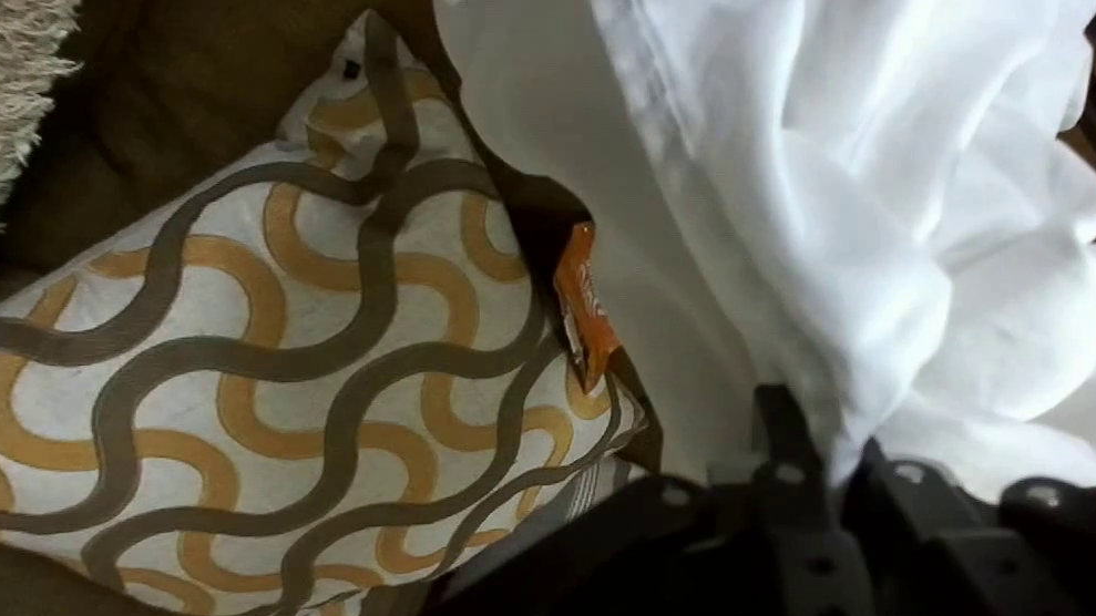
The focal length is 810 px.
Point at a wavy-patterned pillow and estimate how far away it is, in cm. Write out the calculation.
Location: (263, 413)
Endpoints: (62, 561), (507, 219)
Size in pixels = √((507 − 62)² + (561 − 219)²) = 561 px
Physical size ≈ 37.1 cm
Depth = focal length × physical size ÷ size in pixels = 810 × 37.1 ÷ 561 = 53.6 cm
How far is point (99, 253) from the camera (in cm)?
51.9
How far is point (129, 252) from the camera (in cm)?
51.3
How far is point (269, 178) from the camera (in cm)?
53.0
